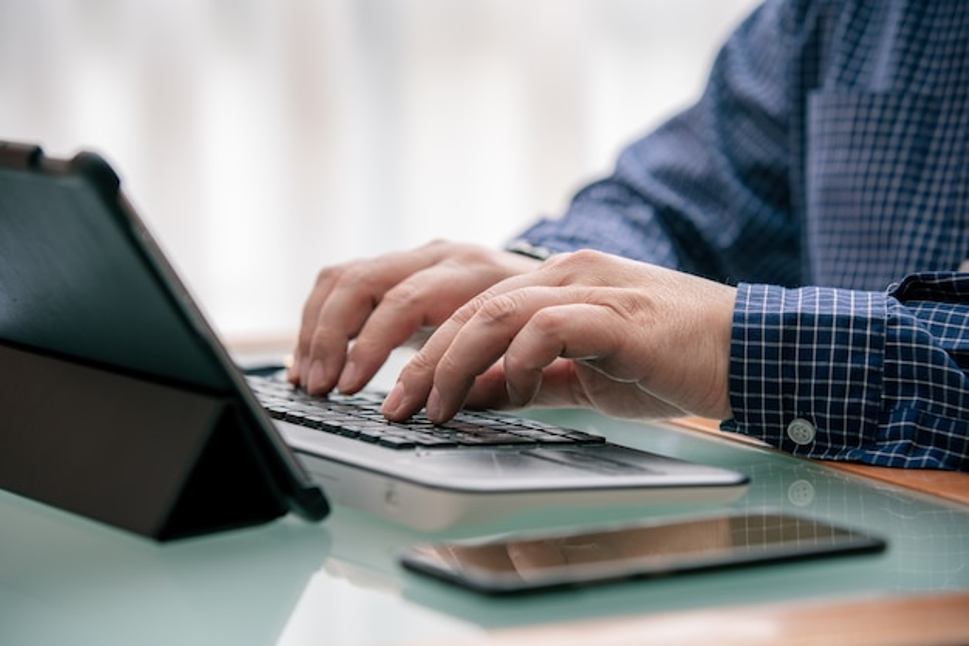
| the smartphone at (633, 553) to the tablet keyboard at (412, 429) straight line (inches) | 7 |
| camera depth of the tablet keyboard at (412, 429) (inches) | 32 |
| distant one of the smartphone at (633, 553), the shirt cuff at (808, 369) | shirt cuff |
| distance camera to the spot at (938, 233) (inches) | 49 |
